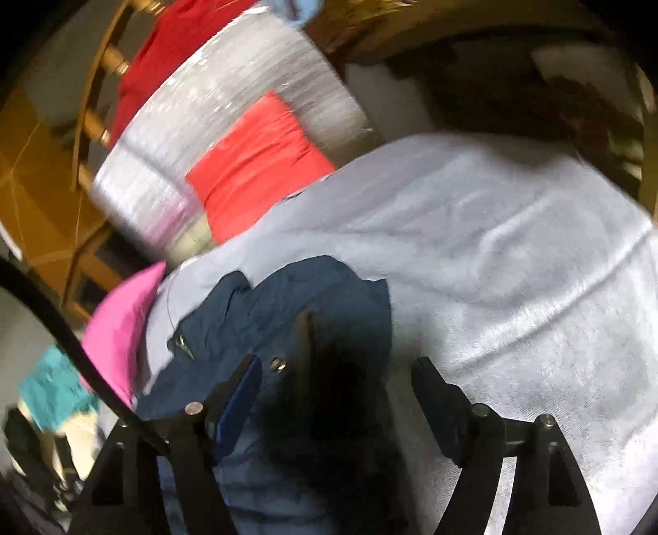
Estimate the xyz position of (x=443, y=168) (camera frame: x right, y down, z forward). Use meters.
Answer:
(0.143, -0.157, 0.277)

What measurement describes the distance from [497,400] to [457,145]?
0.335 meters

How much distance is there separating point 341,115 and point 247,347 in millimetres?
747

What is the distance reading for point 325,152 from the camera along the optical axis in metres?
0.748

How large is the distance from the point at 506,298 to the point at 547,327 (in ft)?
0.124

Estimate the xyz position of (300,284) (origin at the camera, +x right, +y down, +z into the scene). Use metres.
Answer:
(-0.031, -0.005, 0.237)

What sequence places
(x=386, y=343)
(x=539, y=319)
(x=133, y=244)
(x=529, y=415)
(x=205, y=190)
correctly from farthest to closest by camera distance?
(x=133, y=244), (x=205, y=190), (x=386, y=343), (x=539, y=319), (x=529, y=415)

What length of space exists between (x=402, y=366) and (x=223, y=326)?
232mm

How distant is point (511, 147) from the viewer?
0.225 m

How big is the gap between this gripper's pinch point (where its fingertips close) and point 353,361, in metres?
0.048

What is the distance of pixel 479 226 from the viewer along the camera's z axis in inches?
7.72

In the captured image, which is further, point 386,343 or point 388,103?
point 388,103

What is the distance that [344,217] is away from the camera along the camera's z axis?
341mm

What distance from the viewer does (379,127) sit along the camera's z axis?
2.314ft

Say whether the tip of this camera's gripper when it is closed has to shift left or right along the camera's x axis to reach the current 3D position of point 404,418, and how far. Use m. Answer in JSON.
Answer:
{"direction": "right", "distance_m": 0.046}

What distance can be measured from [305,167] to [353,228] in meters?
0.368

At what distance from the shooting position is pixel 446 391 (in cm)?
8.1

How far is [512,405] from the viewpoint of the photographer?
10.9 cm

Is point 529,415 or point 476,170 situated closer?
point 529,415

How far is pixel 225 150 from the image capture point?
2.056 ft

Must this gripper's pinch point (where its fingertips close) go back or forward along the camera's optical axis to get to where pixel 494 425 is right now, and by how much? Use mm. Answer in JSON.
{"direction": "back", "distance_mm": 70}

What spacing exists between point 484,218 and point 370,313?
0.140m

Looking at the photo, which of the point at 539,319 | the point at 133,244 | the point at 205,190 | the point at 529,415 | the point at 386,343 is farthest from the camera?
the point at 133,244

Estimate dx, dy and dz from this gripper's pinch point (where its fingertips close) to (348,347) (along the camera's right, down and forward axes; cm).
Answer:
(1.0, 0.5, 4.9)

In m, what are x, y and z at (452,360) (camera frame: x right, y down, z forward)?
(0.080, 0.047, 0.151)

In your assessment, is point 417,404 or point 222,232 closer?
point 417,404

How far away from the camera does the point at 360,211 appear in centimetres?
32.6
